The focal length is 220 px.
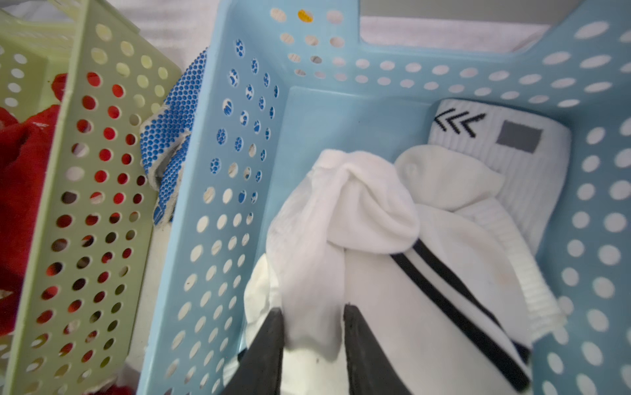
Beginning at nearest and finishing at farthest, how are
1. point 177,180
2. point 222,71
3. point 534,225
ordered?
point 222,71 < point 534,225 < point 177,180

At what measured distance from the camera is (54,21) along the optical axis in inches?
7.23

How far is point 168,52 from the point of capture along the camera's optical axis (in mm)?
219

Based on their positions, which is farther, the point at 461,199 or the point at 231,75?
the point at 461,199

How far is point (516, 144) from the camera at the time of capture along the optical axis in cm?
13.4

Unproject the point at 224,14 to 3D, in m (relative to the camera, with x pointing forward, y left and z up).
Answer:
(0.104, 0.041, 0.078)

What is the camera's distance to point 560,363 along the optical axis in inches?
4.65

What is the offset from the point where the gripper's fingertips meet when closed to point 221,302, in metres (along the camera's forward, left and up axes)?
(0.054, 0.061, -0.018)

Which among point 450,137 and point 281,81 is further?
point 281,81

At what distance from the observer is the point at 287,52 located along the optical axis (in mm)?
140

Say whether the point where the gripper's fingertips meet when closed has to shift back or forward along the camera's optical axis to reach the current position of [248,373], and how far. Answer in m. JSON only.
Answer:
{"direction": "back", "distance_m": 0.033}

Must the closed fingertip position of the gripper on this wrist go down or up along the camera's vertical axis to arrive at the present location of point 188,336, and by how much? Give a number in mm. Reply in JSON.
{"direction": "down", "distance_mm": 25}

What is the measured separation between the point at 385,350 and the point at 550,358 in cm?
10.7

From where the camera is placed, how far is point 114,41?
0.498ft

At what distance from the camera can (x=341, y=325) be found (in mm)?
95

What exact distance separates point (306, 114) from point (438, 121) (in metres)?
0.095

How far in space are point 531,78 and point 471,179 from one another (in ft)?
0.182

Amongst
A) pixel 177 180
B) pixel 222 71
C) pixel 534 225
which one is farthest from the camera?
pixel 177 180

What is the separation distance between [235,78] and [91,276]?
6.92 inches

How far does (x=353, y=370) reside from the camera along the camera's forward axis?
0.240 feet

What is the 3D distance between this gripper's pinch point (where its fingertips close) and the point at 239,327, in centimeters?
11.4

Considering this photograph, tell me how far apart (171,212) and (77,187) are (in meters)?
0.060

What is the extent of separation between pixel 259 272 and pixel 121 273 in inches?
5.45

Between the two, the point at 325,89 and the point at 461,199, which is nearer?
the point at 461,199

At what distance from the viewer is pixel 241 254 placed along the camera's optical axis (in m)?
0.161

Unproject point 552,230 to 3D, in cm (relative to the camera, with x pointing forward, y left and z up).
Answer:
(13.5, -14.8, -2.2)

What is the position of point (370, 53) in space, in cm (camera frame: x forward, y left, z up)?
(12.6, -3.3, 7.4)
